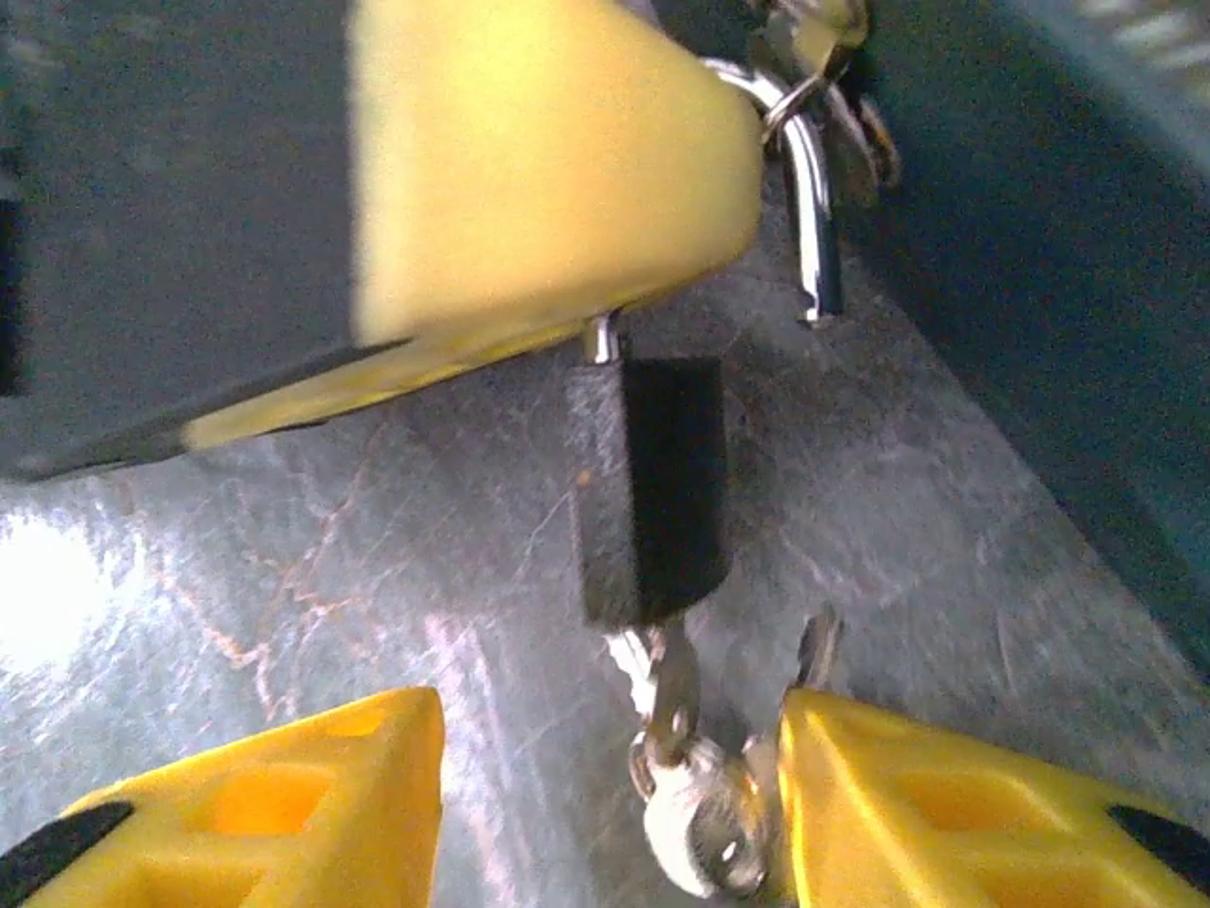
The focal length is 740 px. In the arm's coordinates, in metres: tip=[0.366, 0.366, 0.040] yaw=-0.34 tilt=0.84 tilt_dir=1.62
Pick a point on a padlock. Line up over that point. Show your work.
Padlock: pixel (653, 483)
Going straight down, the gripper lands at: (625, 724)
Offset right in the image ≈ 0.012 m
Offset up in the image ≈ 0.026 m
Image right, in the arm's axes = (cos(yaw), sin(yaw)) = (cos(-0.34), sin(-0.34)) = (0.943, -0.333)
Image up, in the arm's axes = (-sin(yaw), cos(yaw)) = (0.333, 0.943)
Move = offset right × image right + offset up × image up = 0.012 × (0.943, -0.333) + 0.026 × (0.333, 0.943) = (0.020, 0.021) m
Target = tip + move = (0.366, 0.366) + (0.020, 0.021) = (0.386, 0.387) m
Length of the move = √(0.020² + 0.021²) = 0.029 m
Already lined up (within 0.02 m)? 0.029 ≥ 0.02, so no
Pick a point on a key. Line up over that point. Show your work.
Key: pixel (662, 691)
Going straight down, the gripper lands at: (625, 724)
Offset right in the image ≈ 0.005 m
Offset up in the image ≈ 0.004 m
Image right, in the arm's axes = (cos(yaw), sin(yaw)) = (cos(-0.34), sin(-0.34)) = (0.943, -0.333)
Image up, in the arm's axes = (-sin(yaw), cos(yaw)) = (0.333, 0.943)
Move = offset right × image right + offset up × image up = 0.005 × (0.943, -0.333) + 0.004 × (0.333, 0.943) = (0.006, 0.002) m
Target = tip + move = (0.366, 0.366) + (0.006, 0.002) = (0.372, 0.368) m
Length of the move = √(0.006² + 0.002²) = 0.006 m
Already lined up (within 0.02 m)? 0.006 < 0.02, so yes
